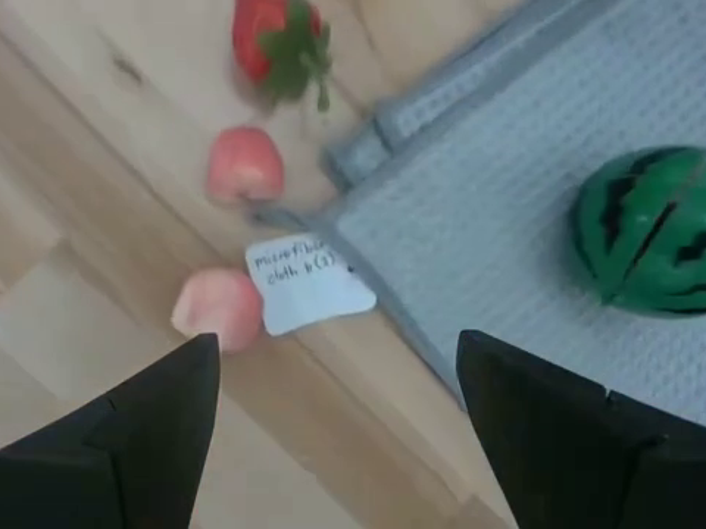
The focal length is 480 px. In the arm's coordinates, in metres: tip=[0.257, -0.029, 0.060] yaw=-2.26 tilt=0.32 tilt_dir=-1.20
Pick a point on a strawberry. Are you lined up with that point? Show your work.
Strawberry: at (281, 30)
Going straight down, the gripper lands at: (289, 297)
Offset right in the image ≈ -0.005 m
Offset up in the image ≈ 0.094 m
Image right, in the arm's axes = (cos(yaw), sin(yaw)) = (cos(-2.26), sin(-2.26)) = (-0.636, -0.772)
Image up, in the arm's axes = (-sin(yaw), cos(yaw)) = (0.772, -0.636)
Move = offset right * image right + offset up * image up = -0.005 * (-0.636, -0.772) + 0.094 * (0.772, -0.636) = (0.076, -0.056) m
Target = tip + move = (0.257, -0.029) + (0.076, -0.056) = (0.333, -0.085) m
Length of the move = sqrt(0.076^2 + (-0.056)^2) = 0.094 m
Lined up (within 0.02 m)? 0.094 >= 0.02, so no
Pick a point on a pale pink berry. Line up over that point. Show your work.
Pale pink berry: at (219, 306)
Going straight down, the gripper lands at: (289, 297)
Offset right in the image ≈ -0.027 m
Offset up in the image ≈ -0.003 m
Image right, in the arm's axes = (cos(yaw), sin(yaw)) = (cos(-2.26), sin(-2.26)) = (-0.636, -0.772)
Image up, in the arm's axes = (-sin(yaw), cos(yaw)) = (0.772, -0.636)
Move = offset right * image right + offset up * image up = -0.027 * (-0.636, -0.772) + (-0.003) * (0.772, -0.636) = (0.015, 0.023) m
Target = tip + move = (0.257, -0.029) + (0.015, 0.023) = (0.272, -0.006) m
Length of the move = sqrt(0.015^2 + 0.023^2) = 0.027 m
Lined up before moving (within 0.02 m)? 0.027 >= 0.02, so no
